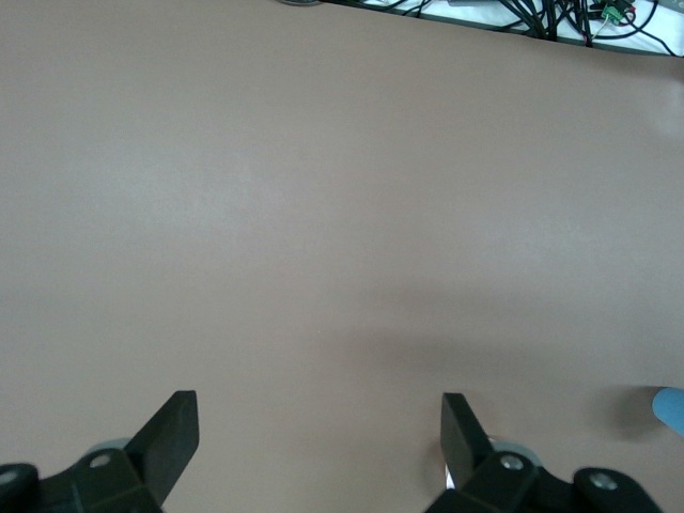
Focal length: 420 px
Operator: How far from the camera would you say point 430,98 is?
A: 60.2 centimetres
B: 166.9 centimetres
C: 100.2 centimetres
D: 277.9 centimetres
Robot: A
Operator: Estimate how far from the lens point 423,16 is.
A: 60.3 centimetres
B: 109.5 centimetres
Robot: A
Operator: How much distance lies between point 571,466 and point 430,98, point to point?
A: 60.5 centimetres
B: 124.4 centimetres
Robot: A
Operator: What is the depth value of point 571,466?
A: 27.7 centimetres
B: 42.2 centimetres
C: 64.2 centimetres
Robot: C
Operator: For the log: distance between point 423,16 and point 19,385?
A: 52.4 centimetres
B: 79.4 centimetres
C: 34.6 centimetres
Robot: B
Operator: Measure the straight-line distance from point 351,238 to point 530,355.
A: 7.6 centimetres
B: 67.7 centimetres
C: 15.8 centimetres
D: 32.7 centimetres
Robot: D
Operator: depth from camera for point 352,310
A: 123.1 centimetres
B: 61.2 centimetres
C: 247.7 centimetres
Robot: B
